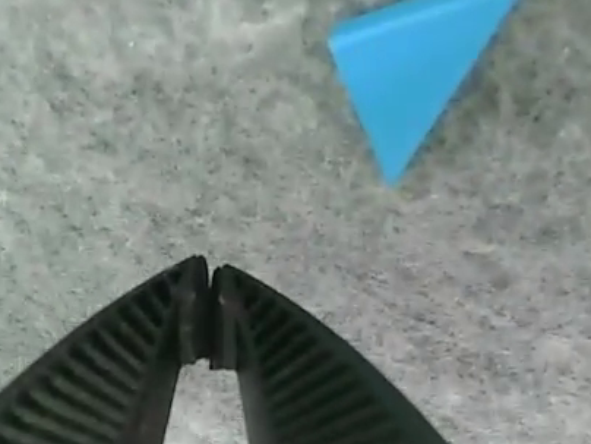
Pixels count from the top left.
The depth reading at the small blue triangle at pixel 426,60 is 12.0 cm.
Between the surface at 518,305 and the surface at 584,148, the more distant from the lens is the surface at 518,305.
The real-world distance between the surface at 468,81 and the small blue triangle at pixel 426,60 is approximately 1.6 cm.
